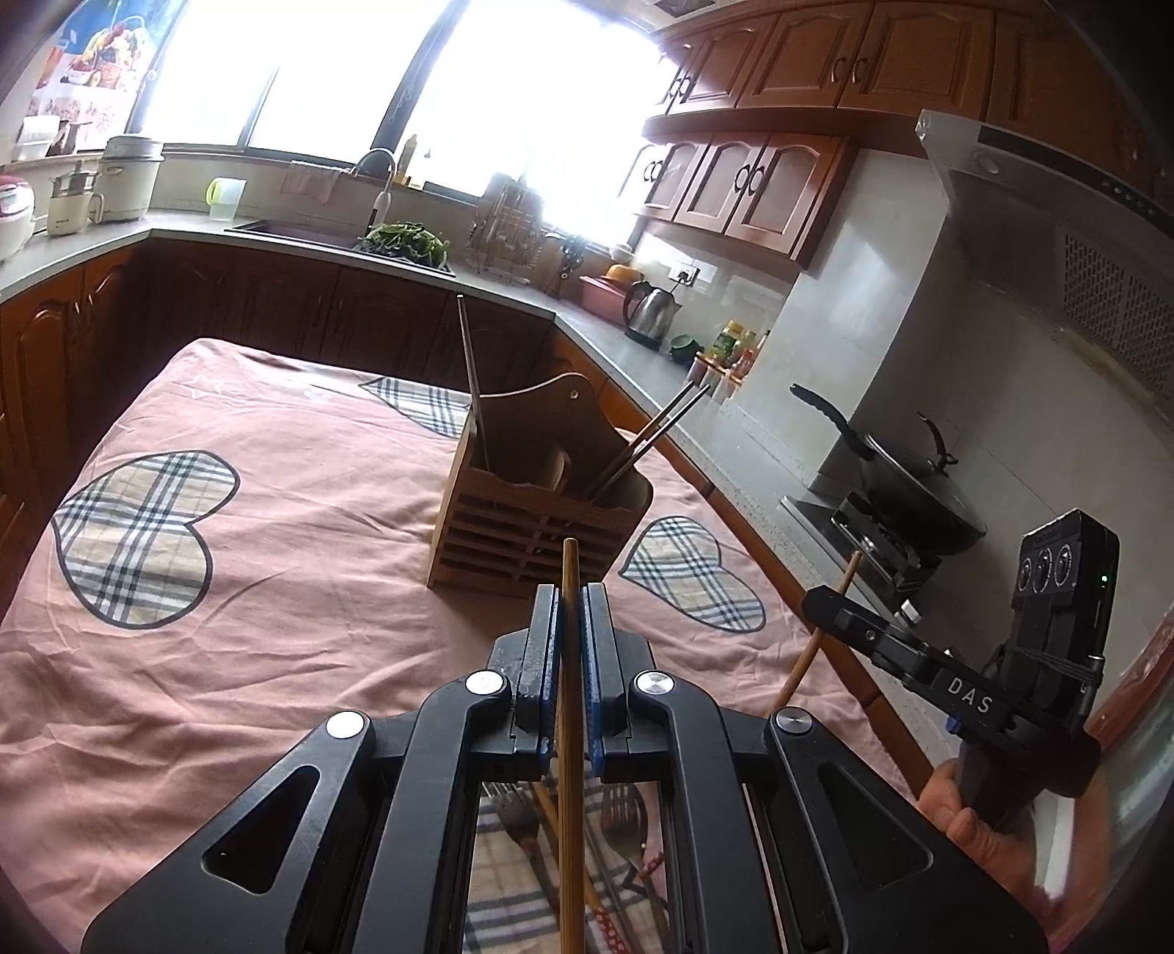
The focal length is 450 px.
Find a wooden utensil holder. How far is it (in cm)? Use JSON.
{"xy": [499, 534], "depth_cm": 33.5}
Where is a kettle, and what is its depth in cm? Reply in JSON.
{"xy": [654, 312], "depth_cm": 156.6}
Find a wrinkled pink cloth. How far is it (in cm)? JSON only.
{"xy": [283, 641], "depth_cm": 24.3}
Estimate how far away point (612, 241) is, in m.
2.014
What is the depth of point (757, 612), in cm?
50.1
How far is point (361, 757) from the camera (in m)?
0.060
